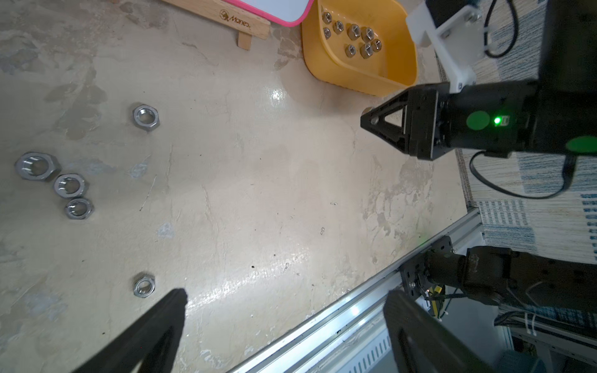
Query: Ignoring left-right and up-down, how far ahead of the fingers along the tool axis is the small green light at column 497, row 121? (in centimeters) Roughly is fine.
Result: 11 cm
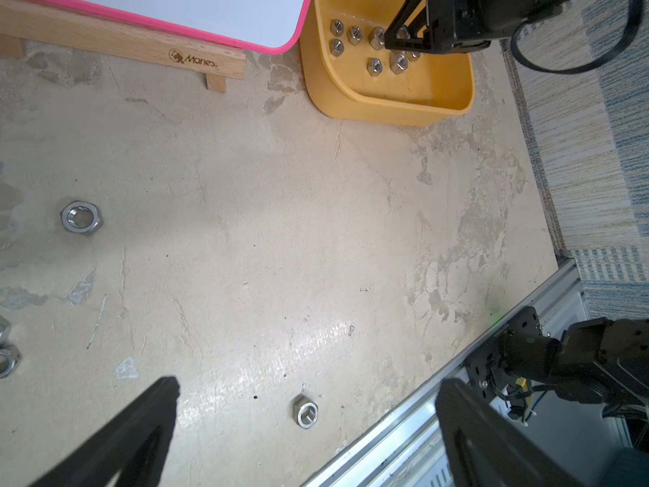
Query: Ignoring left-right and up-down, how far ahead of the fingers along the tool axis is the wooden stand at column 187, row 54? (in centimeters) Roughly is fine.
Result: 19 cm
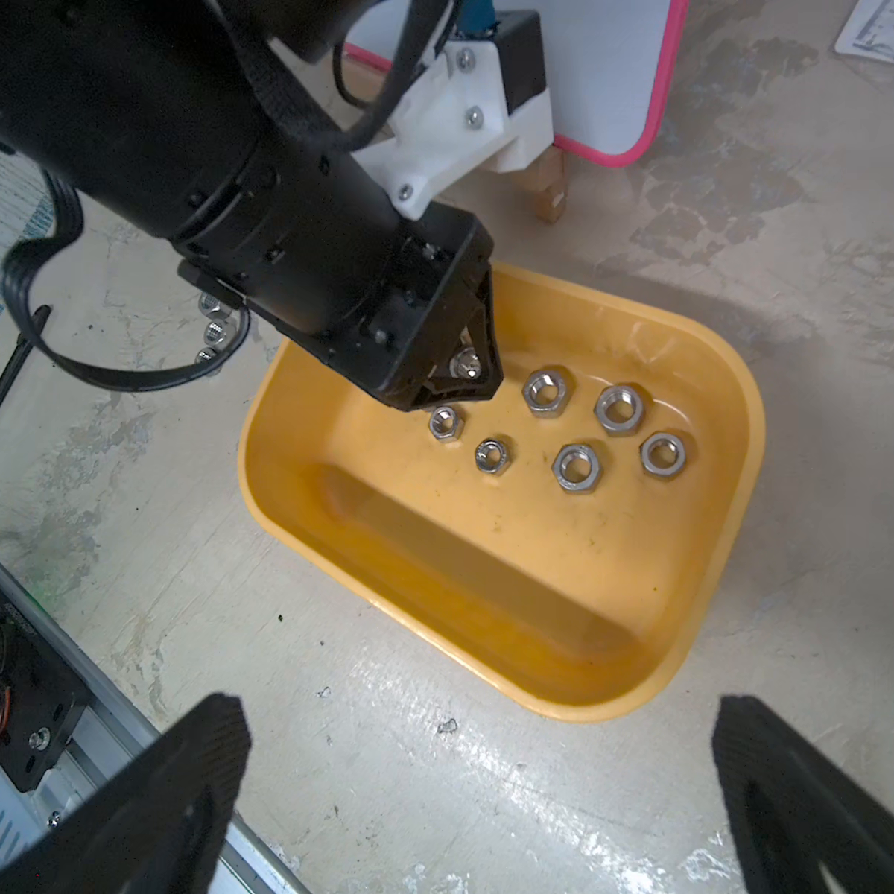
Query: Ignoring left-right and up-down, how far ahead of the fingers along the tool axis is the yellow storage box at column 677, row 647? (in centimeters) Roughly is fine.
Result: 8 cm
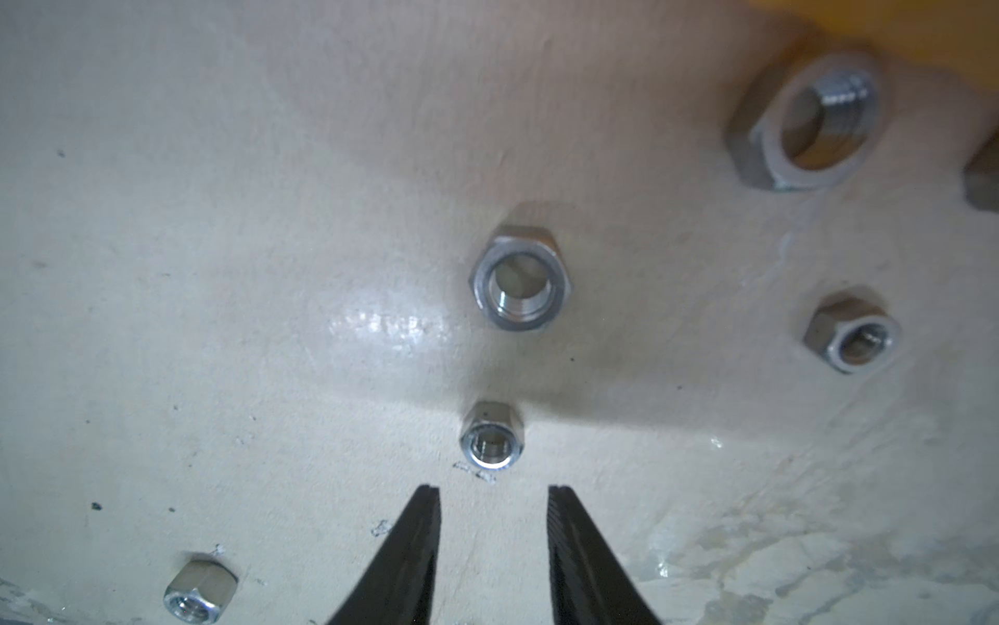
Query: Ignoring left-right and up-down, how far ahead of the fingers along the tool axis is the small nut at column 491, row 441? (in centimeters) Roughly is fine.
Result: 2 cm
